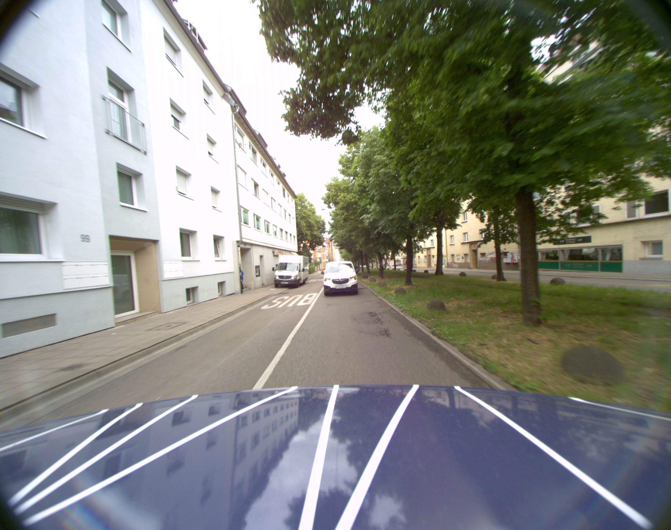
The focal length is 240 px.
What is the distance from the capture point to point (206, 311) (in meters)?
9.68

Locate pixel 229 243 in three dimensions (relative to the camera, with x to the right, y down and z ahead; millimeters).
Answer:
(-6721, -1495, 14708)

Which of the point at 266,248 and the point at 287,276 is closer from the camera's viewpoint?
the point at 287,276

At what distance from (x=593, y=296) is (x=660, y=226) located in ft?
42.6

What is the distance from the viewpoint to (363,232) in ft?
60.9

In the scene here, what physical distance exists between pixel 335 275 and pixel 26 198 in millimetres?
10712

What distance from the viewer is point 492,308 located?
6.45m

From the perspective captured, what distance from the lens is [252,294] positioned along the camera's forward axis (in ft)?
51.8

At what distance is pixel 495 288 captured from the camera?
10122 mm

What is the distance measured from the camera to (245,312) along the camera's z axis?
32.6ft

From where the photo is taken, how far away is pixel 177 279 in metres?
9.88

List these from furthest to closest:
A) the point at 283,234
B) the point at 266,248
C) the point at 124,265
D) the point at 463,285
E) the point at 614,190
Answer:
1. the point at 283,234
2. the point at 266,248
3. the point at 463,285
4. the point at 124,265
5. the point at 614,190

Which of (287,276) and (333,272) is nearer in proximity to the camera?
(333,272)

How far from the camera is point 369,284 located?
16.7 metres

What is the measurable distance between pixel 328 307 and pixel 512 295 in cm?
660

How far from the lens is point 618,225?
15.5 metres

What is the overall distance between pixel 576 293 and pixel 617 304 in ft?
7.75

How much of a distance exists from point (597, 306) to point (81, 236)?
13.6m

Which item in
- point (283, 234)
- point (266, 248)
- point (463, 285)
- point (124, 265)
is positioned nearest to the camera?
point (124, 265)

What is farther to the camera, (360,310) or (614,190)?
(360,310)

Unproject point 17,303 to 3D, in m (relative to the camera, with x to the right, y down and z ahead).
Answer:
(-6.71, 0.76, 4.94)

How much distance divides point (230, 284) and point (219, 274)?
146cm

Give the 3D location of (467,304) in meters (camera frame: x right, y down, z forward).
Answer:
(4.12, 1.16, 7.42)
